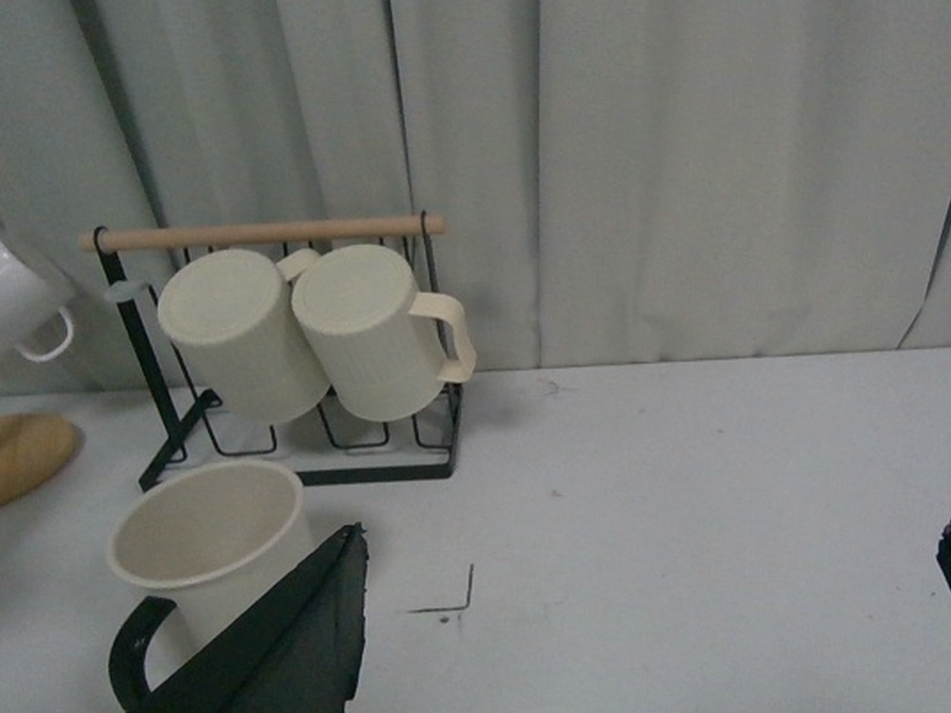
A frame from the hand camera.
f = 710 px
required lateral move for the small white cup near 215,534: left
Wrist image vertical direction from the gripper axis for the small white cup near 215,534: down
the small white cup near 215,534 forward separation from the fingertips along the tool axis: 0.23 m
